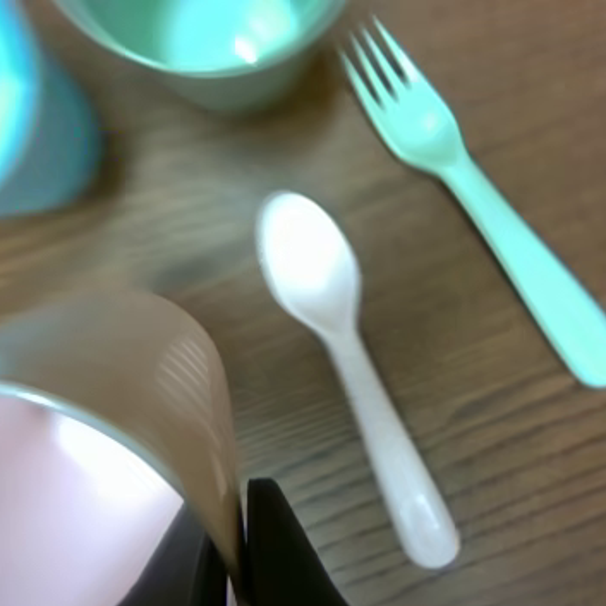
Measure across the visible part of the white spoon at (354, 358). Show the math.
Physical span ≈ 15.9 cm
Edges: (273, 195), (454, 557)
Span in the image = √((454 - 273)² + (557 - 195)²) = 405 px
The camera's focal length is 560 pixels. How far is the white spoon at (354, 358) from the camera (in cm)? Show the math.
Distance = focal length × physical span / span in the image = 560 × 15.9 / 405 = 22.0 cm
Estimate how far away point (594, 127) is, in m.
0.206
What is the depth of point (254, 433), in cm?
22.9
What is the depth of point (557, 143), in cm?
20.8
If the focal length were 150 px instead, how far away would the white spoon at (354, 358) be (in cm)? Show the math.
Distance = focal length × physical span / span in the image = 150 × 15.9 / 405 = 5.9 cm
